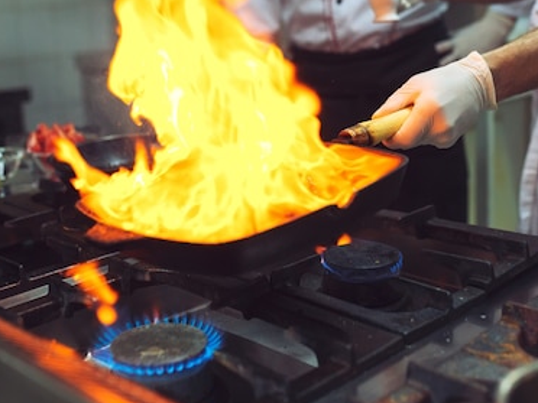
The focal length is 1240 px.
What distance separates the white latex glove seen at (441, 103) from the camera? Roughly is fine. Tell me briefly.
=> It's roughly 47 in from the lens.
How distant is the white latex glove seen at (441, 103) from the frying pan seen at (258, 243)? Roughly is fine. Tell me briefly.
=> About 10 in.
what is distance of the spot at pixel (388, 328) to the camera
Roughly is fine. Tell me briefly.
=> Its depth is about 39 in.
How much is the distance from the spot at pixel (181, 19) to the spot at pixel (275, 174)? Roughly is fine. Tell me briefly.
=> Best guess: 14 in.
How far off is the frying pan seen at (258, 243) from whoever took this picture? Roughly is fine. Tell me briefly.
=> Depth: 41 in.
How much distance separates the camera from the spot at pixel (185, 91)? Roughly is fine. Tell me briefly.
=> Looks like 52 in.
Compute the depth of the spot at pixel (275, 174) in camera coordinates. Roughly is fine. Tell me briefly.
=> The depth is 45 in.
What's the straight distance from the spot at pixel (388, 328) over to the spot at pixel (185, 91)? Roughly is fine. Tell me briefly.
=> They're about 17 in apart.
